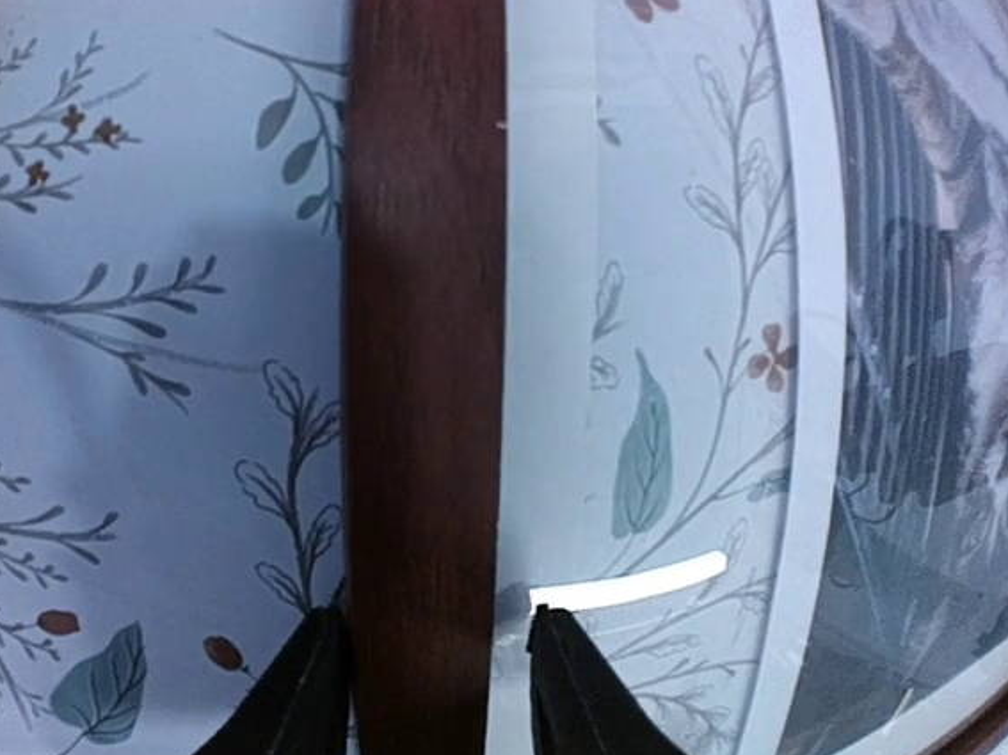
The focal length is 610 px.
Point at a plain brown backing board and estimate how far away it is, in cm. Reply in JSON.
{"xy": [427, 139], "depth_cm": 8.4}
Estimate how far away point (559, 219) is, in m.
0.10
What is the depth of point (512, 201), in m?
0.10
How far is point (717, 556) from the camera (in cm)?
11.2
